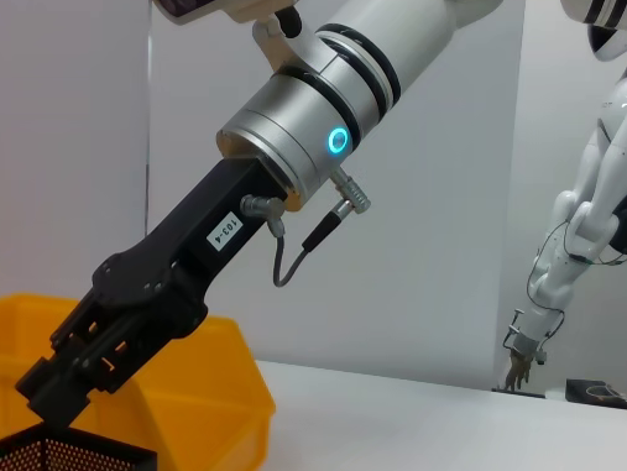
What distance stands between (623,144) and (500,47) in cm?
122.8

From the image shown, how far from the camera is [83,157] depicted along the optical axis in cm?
73.4

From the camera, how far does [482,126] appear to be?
0.77m

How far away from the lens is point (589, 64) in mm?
2452

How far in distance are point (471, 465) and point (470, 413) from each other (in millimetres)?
113

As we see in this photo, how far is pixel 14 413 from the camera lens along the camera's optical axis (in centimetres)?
44.3

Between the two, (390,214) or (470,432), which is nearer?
(470,432)

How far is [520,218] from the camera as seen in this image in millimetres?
2566

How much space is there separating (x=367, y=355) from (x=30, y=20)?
1.579 feet

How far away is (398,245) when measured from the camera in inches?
31.81

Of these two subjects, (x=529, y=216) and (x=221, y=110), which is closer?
(x=221, y=110)

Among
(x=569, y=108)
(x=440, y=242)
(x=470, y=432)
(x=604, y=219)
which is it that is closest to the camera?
(x=470, y=432)

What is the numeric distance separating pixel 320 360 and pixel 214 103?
31.1 centimetres

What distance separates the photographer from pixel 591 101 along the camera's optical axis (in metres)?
2.46

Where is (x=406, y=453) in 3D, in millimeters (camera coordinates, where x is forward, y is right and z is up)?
(622, 76, -179)

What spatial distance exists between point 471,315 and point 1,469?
54.4 centimetres

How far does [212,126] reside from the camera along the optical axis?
0.84m

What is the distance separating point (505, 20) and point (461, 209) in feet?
0.64

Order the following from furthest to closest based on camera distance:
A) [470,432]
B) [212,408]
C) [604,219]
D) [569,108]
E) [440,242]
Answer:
[569,108]
[604,219]
[440,242]
[470,432]
[212,408]

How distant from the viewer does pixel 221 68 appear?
82.9 centimetres

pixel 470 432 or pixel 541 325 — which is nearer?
pixel 470 432

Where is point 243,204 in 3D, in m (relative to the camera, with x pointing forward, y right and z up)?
(0.406, -0.038, 0.017)

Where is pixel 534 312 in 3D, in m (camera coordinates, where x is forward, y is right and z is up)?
(2.050, 0.601, -0.209)
